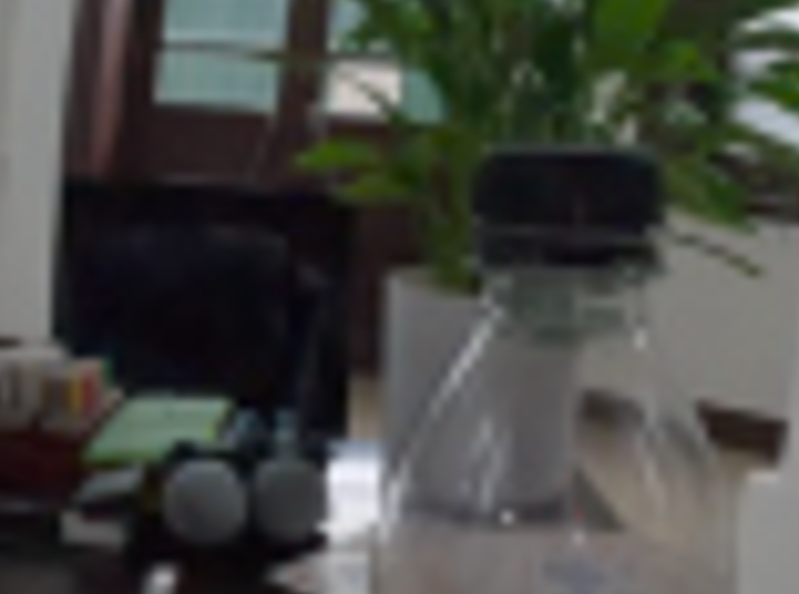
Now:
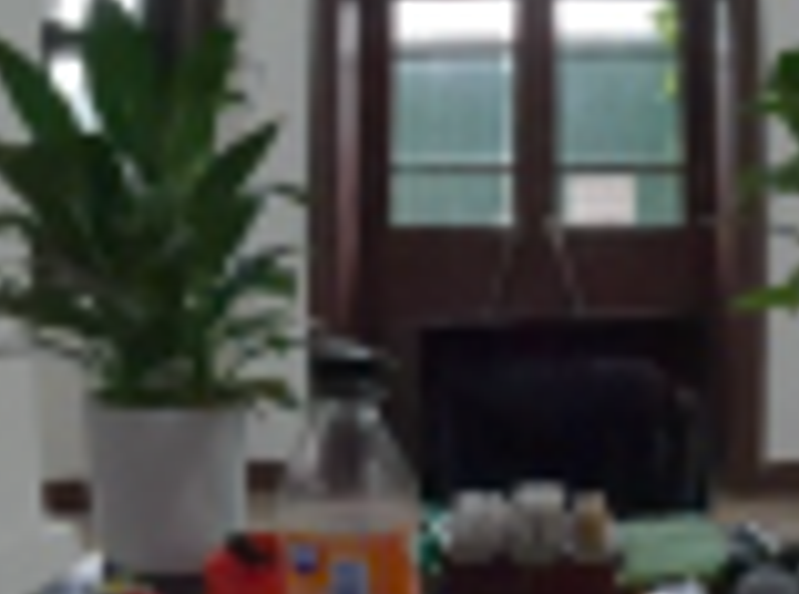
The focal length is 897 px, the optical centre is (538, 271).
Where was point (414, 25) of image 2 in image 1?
out of view
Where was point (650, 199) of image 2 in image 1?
[415, 94]
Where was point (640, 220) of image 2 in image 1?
[402, 114]
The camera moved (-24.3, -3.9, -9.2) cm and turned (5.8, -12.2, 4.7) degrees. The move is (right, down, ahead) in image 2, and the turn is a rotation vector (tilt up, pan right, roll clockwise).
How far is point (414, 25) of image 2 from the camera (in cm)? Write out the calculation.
In image 1: out of view, so can't triangulate
Estimated depth ≈ 398.3 cm
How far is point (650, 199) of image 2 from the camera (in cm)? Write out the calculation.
In image 1: (415, 94)
Lens distortion: small
With the camera's turn undone = (415, 94) rotated by (-5.8, 12.2, -4.7) degrees = (597, 191)
Shift in x = 597 − 650 = -53 px
Pixels from centre = 597 − 538 = 59 px
Depth = (focal length × move right − pixels from centre × move ahead) ÷ shift = (897 × (-24.3) − 59 × (-9.2)) ÷ (-53) = (-21797.1 − (-542.8)) ÷ (-53) = -21254.3 ÷ (-53) = 401.0 cm
